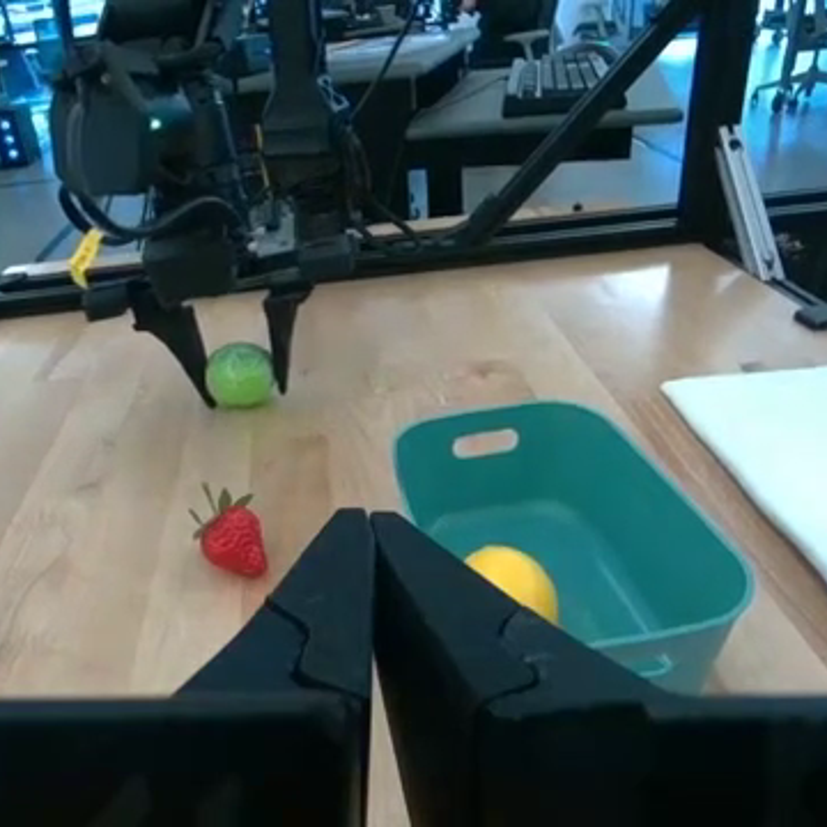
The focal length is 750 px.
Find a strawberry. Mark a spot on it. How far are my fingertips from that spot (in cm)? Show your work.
Where the fingertips would meet: at (375, 550), depth ≈ 11.0 cm
Strawberry: at (233, 536), depth ≈ 36.7 cm
Forward = object depth - fingertip depth = 36.7 - 11.0 = 25.7 cm
Right of the fingertips ≈ -4.6 cm
Down from the fingertips ≈ 3.8 cm
Total distance = √(forward² + right² + down²) = √(25.7² + (-4.6)² + 3.8²) = 26.4 cm
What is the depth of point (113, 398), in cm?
56.4
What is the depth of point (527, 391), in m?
0.50
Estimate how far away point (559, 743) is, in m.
0.05
